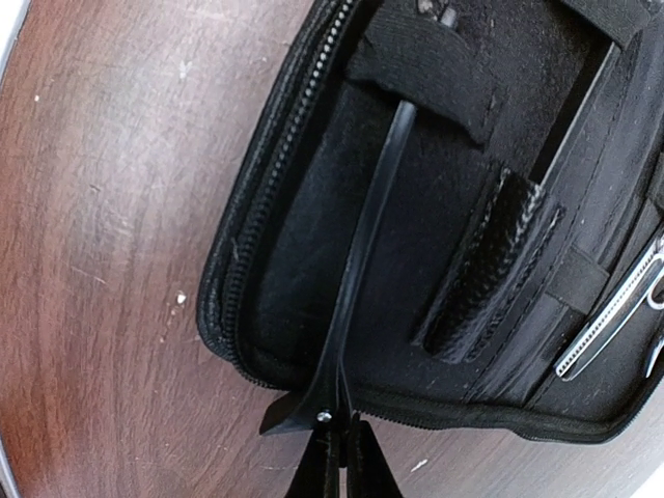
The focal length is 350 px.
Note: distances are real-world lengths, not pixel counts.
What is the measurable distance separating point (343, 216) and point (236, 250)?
2.7 cm

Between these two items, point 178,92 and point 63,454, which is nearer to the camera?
point 178,92

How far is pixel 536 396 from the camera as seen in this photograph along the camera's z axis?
11.5 cm

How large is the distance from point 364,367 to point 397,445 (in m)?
0.050

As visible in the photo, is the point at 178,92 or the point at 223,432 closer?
the point at 178,92

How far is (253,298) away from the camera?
86mm

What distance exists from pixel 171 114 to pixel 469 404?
0.414ft

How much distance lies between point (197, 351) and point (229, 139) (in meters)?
0.059

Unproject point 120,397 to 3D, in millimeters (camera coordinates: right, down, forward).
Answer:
(-72, 50, 94)

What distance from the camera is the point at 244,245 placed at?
3.16 inches

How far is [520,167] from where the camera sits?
0.084 metres

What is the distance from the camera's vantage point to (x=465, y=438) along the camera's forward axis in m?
0.127

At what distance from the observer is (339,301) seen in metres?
0.089

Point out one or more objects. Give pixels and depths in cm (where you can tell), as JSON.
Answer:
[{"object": "case", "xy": [311, 209], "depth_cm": 8.1}, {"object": "elastic band", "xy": [425, 78]}, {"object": "thin black clip stick", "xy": [365, 265], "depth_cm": 8.7}, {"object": "silver toothed blade", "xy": [613, 311], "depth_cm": 10.2}]

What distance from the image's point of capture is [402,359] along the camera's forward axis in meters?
0.099

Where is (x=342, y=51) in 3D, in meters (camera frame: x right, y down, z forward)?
(0.001, -0.042, 0.068)

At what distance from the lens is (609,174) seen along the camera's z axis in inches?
3.33
